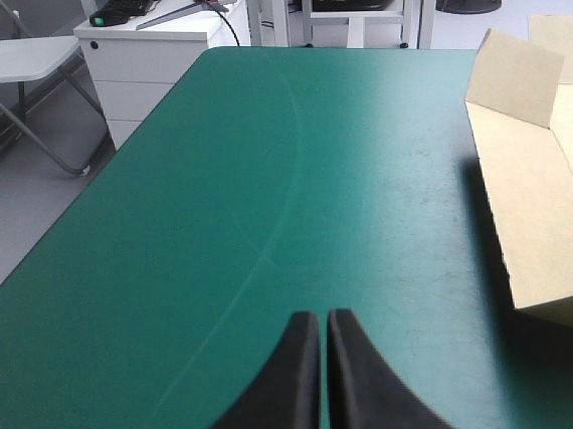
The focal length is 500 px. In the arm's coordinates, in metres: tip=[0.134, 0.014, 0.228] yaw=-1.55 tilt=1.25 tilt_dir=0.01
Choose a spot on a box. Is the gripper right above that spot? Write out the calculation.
Box: pixel (568, 235)
Going straight down, the gripper lands: below the image
Offset right in the image ≈ 0.184 m
Offset up in the image ≈ 0.198 m
Image right, in the arm's axes = (cos(yaw), sin(yaw)) = (cos(-1.55), sin(-1.55)) = (0.021, -1.000)
Image up, in the arm's axes = (-sin(yaw), cos(yaw)) = (1.000, 0.021)
Move = offset right × image right + offset up × image up = 0.184 × (0.021, -1.000) + 0.198 × (1.000, 0.021) = (0.202, -0.180) m
Target = tip + move = (0.134, 0.014) + (0.202, -0.180) = (0.336, -0.166) m
Distance to move = √(0.202² + (-0.180)²) = 0.271 m
Lined up (within 0.02 m)? 0.271 ≥ 0.02, so no
